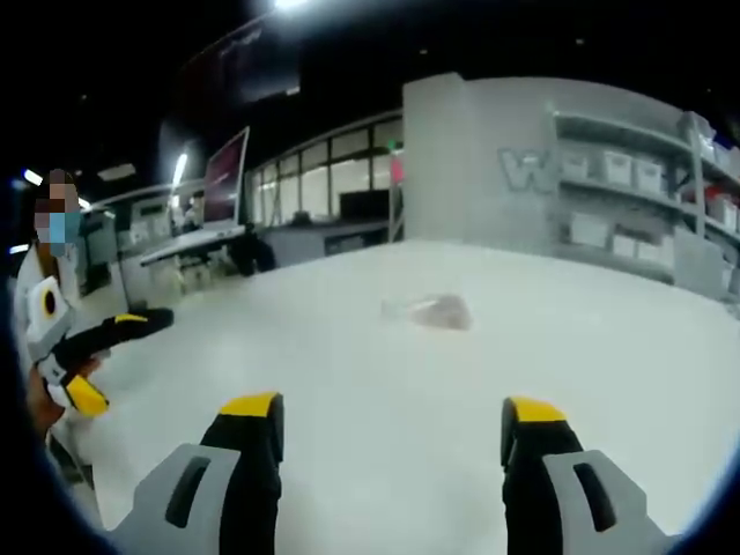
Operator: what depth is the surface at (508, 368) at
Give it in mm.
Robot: Approx. 228 mm.
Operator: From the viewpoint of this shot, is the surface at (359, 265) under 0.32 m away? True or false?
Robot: False.
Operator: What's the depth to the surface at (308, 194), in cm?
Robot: Approx. 439.9 cm.
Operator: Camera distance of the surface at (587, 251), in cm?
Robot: Approx. 160.1 cm.
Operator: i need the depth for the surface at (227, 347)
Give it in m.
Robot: Approx. 0.260 m.
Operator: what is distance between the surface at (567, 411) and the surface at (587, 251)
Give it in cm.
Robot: Approx. 220.0 cm.
